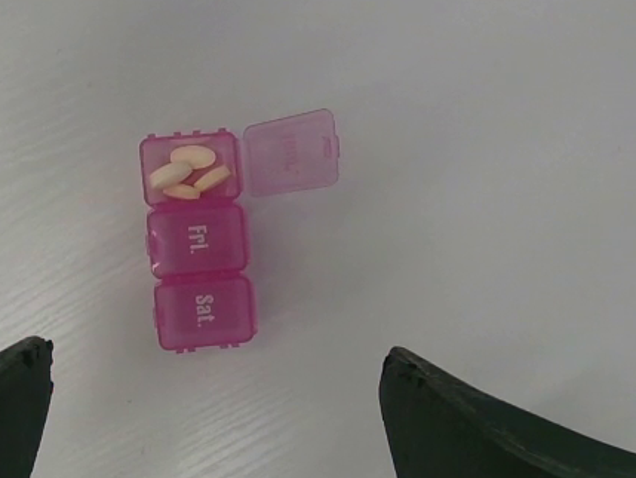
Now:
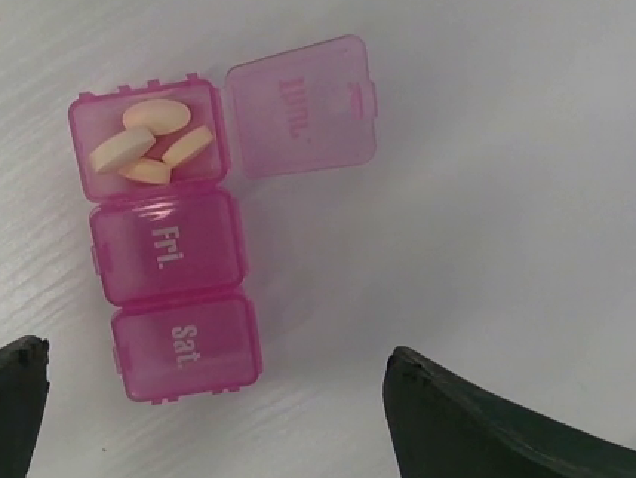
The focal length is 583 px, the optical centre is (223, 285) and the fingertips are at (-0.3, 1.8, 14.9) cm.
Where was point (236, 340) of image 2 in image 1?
[239, 308]
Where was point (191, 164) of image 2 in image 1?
[214, 189]
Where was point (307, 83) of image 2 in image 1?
[297, 137]
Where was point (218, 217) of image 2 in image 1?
[233, 222]
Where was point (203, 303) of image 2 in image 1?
[219, 280]
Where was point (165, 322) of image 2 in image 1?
[191, 292]
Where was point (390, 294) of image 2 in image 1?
[349, 283]
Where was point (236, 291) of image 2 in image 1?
[242, 274]
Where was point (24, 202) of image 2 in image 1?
[91, 210]
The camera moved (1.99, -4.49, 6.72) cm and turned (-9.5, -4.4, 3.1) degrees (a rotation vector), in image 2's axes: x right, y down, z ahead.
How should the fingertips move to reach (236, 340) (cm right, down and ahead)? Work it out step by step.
Same point in image 1: (239, 308)
Lens distortion: small
Corrected for the turn = (239, 308) rotated by (9.5, 4.4, -3.1) degrees = (283, 209)
Disparity in y = 209 - 340 = -131 px
Pixels from centre = 209 - 285 = -76 px
Depth = (focal length · move down - pixels from centre · move ahead) / disparity = (583 · (-4.49) - (-76) · 6.72) / (-131) = (-2617.67 - (-510.72)) / (-131) = -2106.95 / (-131) = 16.1 cm
Right of the camera = (x - centre x) · depth / focal length = (236 - 223) · 16.1 / 583 = 0.4 cm
Down from the camera = (y - centre y) · depth / focal length = (340 - 285) · 16.1 / 583 = 1.5 cm
Offset = (right, down, depth) - fingertips = (0.4, 1.5, 16.1) - (-0.3, 1.8, 14.9) = (0.7, -0.3, 1.2) cm
Would closing now pinch that exact spot? maybe
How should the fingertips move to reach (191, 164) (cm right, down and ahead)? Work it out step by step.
Same point in image 1: (214, 189)
Lens distortion: small
Corrected for the turn = (214, 189) rotated by (9.5, 4.4, -3.1) degrees = (251, 85)
Disparity in y = 85 - 164 = -79 px
Pixels from centre = 85 - 285 = -200 px
Depth = (focal length · move down - pixels from centre · move ahead) / disparity = (583 · (-4.49) - (-200) · 6.72) / (-79) = (-2617.67 - (-1344)) / (-79) = -1273.67 / (-79) = 16.1 cm
Right of the camera = (x - centre x) · depth / focal length = (191 - 223) · 16.1 / 583 = -0.9 cm
Down from the camera = (y - centre y) · depth / focal length = (164 - 285) · 16.1 / 583 = -3.3 cm
Offset = (right, down, depth) - fingertips = (-0.9, -3.3, 16.1) - (-0.3, 1.8, 14.9) = (-0.6, -5.1, 1.2) cm
Would closing now pinch that exact spot? no
